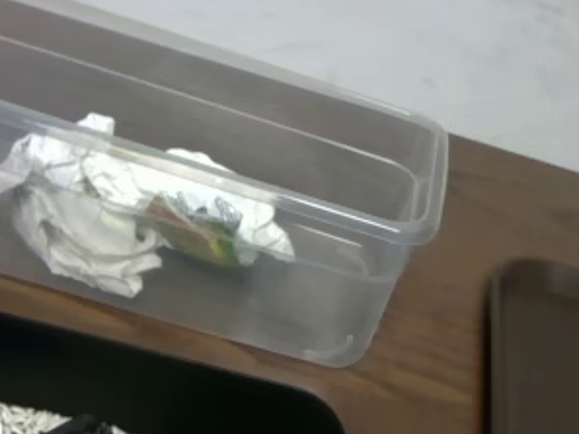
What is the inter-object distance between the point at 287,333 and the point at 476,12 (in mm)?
368

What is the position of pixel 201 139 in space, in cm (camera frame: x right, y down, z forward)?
(-5.2, -4.9, 41.4)

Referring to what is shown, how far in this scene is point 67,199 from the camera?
0.297 meters

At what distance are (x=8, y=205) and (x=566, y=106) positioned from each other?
18.51 inches

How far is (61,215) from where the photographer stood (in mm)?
303

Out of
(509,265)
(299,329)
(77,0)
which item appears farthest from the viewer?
(77,0)

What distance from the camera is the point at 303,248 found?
0.918 feet

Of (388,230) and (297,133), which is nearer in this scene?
(388,230)

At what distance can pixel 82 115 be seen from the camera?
1.399ft

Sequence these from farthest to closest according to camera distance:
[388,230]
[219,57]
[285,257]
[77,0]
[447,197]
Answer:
1. [77,0]
2. [447,197]
3. [219,57]
4. [285,257]
5. [388,230]

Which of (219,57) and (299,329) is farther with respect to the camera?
(219,57)

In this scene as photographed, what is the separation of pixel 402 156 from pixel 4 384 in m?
0.226

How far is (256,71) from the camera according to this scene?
383 mm

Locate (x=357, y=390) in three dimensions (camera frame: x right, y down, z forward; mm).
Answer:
(35, 87, 317)

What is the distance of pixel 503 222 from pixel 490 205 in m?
0.025

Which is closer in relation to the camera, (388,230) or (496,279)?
(388,230)

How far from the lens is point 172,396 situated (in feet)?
0.872

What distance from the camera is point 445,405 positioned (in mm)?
316

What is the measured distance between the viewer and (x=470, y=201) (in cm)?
49.8

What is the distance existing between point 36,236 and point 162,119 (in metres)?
0.126

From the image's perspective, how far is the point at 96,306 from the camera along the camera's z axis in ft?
1.091

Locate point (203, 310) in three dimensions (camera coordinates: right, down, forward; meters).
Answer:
(-0.039, 0.045, 0.317)

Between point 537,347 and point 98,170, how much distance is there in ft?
0.855
